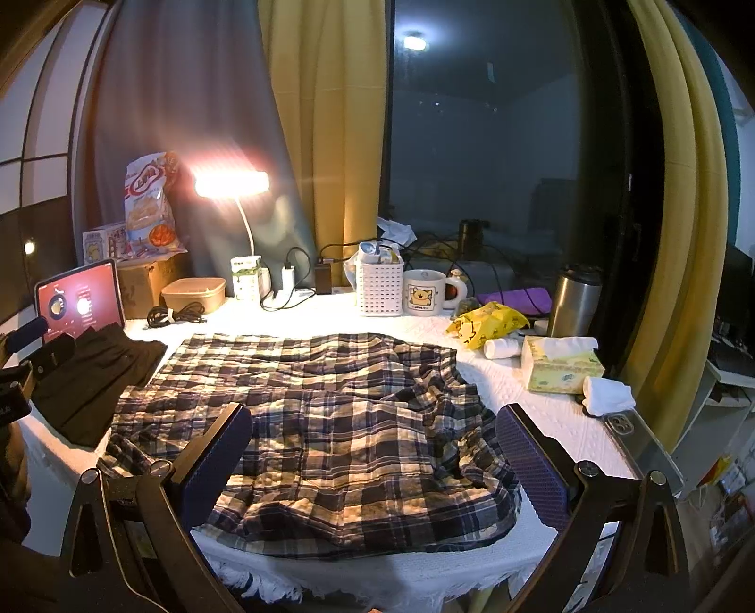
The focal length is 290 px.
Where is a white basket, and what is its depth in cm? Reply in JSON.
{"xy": [378, 282], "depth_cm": 58.7}
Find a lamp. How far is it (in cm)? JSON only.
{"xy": [218, 184], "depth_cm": 47.1}
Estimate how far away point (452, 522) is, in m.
0.164
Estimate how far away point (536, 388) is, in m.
0.364
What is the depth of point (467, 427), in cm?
26.7
